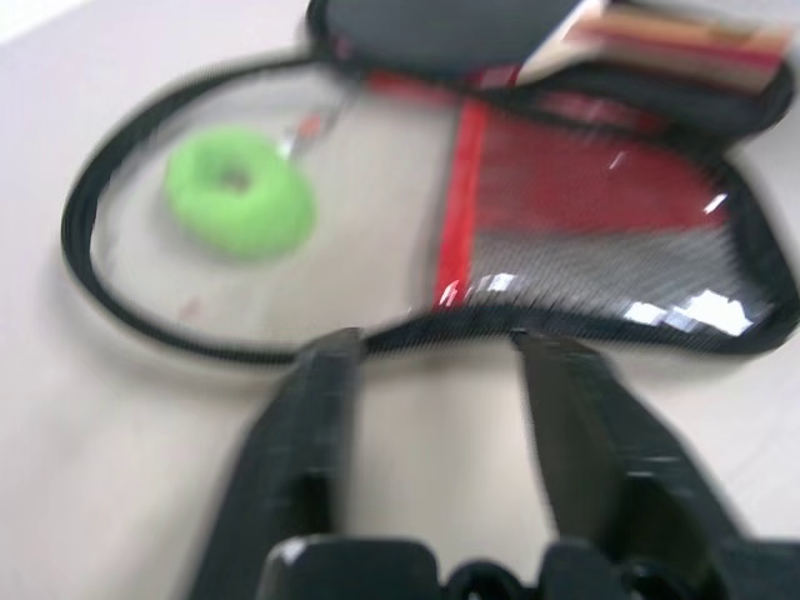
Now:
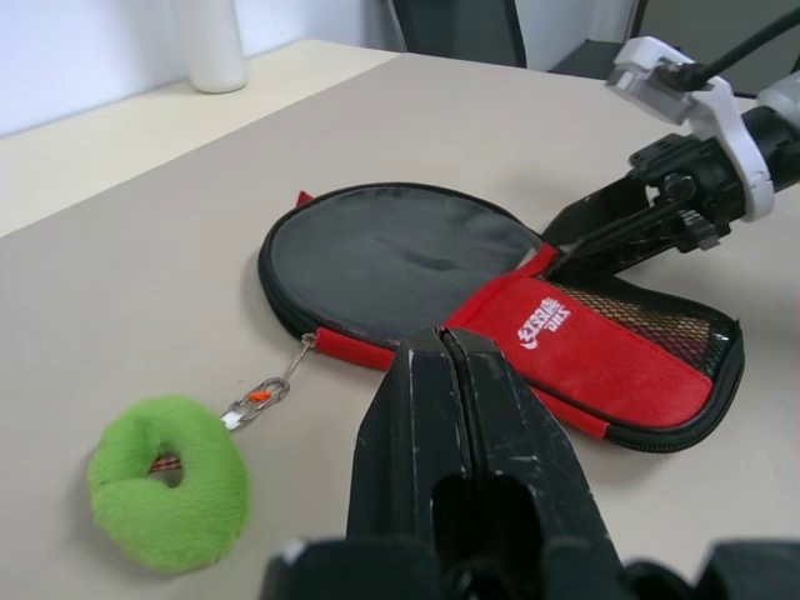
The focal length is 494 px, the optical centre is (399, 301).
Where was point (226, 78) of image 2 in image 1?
out of view
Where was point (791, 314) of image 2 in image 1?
out of view
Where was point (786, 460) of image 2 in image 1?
out of view
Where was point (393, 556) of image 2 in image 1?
on the gripper
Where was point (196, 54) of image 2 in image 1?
out of view
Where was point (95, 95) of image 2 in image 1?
out of view
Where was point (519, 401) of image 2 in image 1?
on the gripper
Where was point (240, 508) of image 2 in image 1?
[309, 210]
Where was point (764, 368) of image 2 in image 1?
out of view
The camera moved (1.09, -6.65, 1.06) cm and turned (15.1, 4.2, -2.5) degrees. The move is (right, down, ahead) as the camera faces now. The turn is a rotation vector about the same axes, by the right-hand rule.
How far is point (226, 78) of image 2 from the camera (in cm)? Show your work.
Same point in image 1: out of view, so can't triangulate
Depth by eye ≈ 65.3 cm
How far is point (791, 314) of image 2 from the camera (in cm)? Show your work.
Same point in image 1: out of view, so can't triangulate
Depth by eye ≈ 27.7 cm
